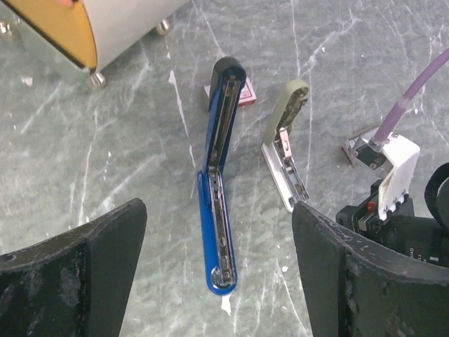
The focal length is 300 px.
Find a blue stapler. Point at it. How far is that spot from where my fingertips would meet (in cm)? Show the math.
Where the fingertips would meet: pixel (217, 206), depth ≈ 14.9 cm
Blue stapler: pixel (227, 82), depth ≈ 27.8 cm
Ahead = object depth - fingertip depth = 27.8 - 14.9 = 12.9 cm
Right of the fingertips ≈ 0.4 cm
Down from the fingertips ≈ -9.8 cm
Distance = √(ahead² + right² + down²) = √(12.9² + 0.4² + (-9.8)²) = 16.2 cm
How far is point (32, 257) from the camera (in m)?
0.077
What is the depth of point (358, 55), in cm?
52.4
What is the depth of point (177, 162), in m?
0.392
